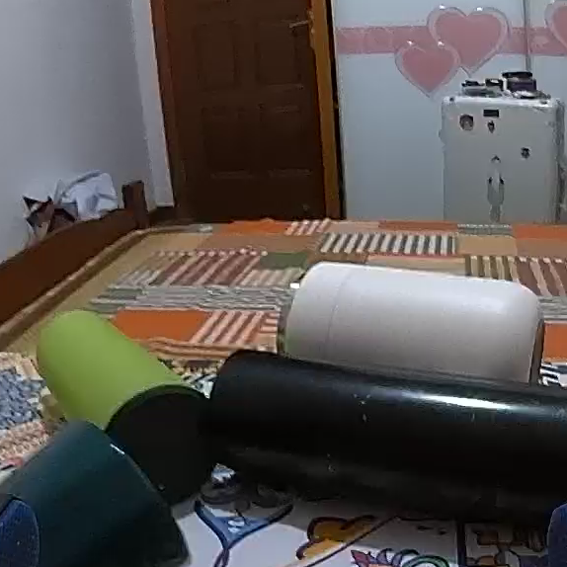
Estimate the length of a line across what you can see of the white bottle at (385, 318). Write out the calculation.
Physical size ≈ 13.9 cm
Edges: (283, 308), (542, 334)
Apparent size = √((542 − 283)² + (334 − 308)²) = 260 px
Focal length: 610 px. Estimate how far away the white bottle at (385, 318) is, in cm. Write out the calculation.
Depth = focal length × physical size ÷ apparent size = 610 × 13.9 ÷ 260 = 32.6 cm
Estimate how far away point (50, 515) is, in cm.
18.4
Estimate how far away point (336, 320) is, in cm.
32.0
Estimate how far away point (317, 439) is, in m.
0.263
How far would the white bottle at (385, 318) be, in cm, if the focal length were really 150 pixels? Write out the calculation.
Depth = focal length × physical size ÷ apparent size = 150 × 13.9 ÷ 260 = 8.0 cm
